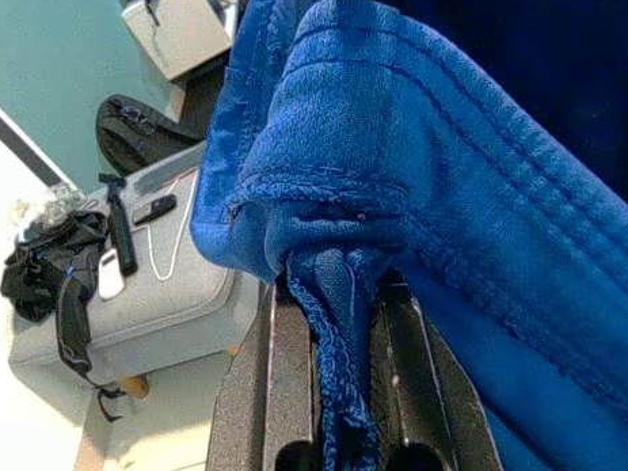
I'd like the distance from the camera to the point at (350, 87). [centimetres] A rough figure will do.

9

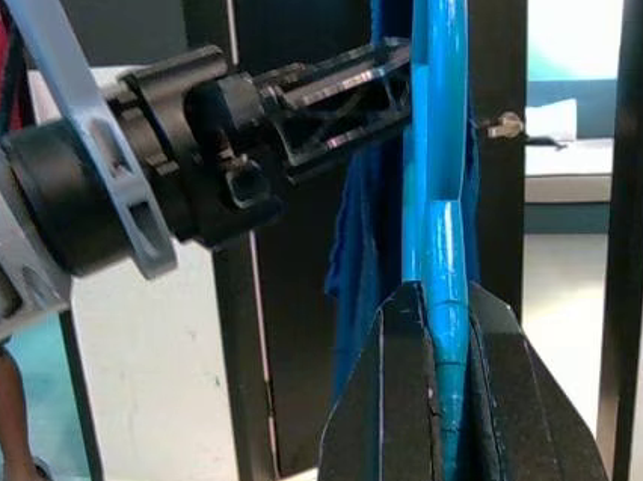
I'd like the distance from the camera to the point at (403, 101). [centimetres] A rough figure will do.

18

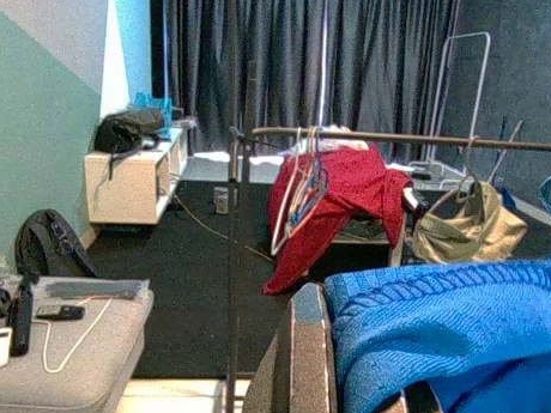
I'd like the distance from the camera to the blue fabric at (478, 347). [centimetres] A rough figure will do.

7

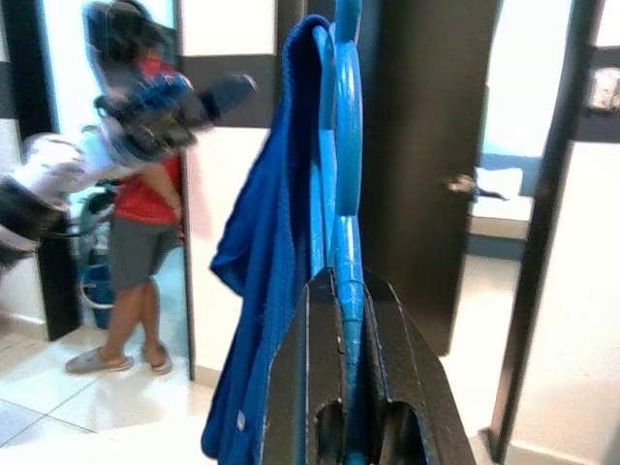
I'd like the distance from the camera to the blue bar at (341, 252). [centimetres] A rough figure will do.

9

